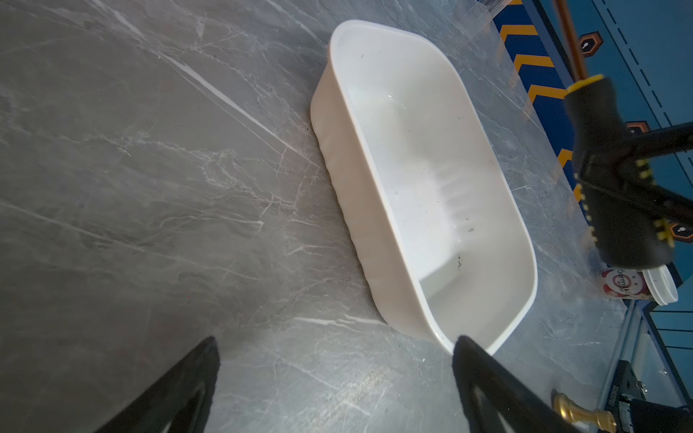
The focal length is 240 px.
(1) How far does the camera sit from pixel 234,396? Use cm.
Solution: Roughly 14 cm.
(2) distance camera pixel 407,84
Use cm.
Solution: Approximately 27 cm.
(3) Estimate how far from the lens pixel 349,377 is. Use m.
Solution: I'd estimate 0.17 m.
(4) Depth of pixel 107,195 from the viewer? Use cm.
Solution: The camera is 13 cm from pixel 107,195.
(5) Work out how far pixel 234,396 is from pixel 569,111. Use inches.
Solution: 10 in or so.
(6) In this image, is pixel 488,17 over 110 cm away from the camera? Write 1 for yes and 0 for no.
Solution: 0
